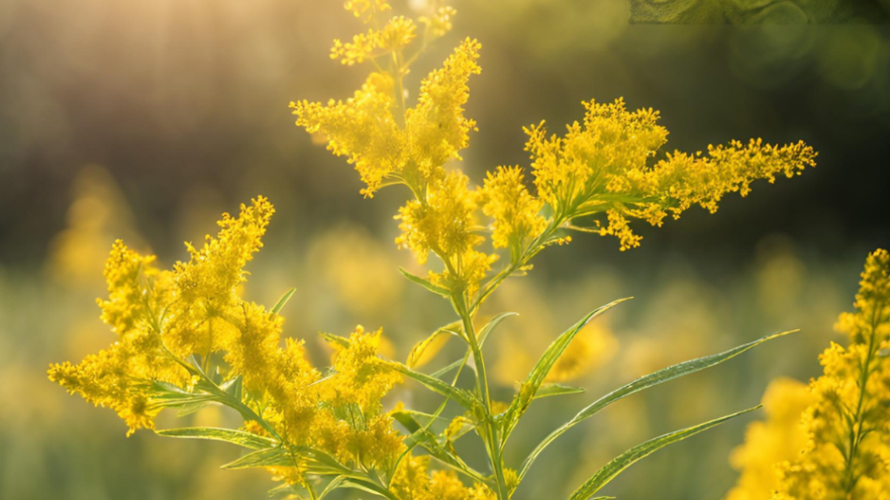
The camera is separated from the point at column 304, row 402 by 0.316 m.
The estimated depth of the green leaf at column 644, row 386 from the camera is 0.315 m.
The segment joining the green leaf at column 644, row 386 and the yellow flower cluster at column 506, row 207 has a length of 0.065 m.
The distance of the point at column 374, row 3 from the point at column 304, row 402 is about 0.116 m.
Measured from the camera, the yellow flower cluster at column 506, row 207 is 0.330 m away.
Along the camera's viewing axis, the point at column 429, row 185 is 0.324 m out.
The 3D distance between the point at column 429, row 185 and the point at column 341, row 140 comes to 0.028 m.
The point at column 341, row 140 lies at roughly 0.323 m from the camera.
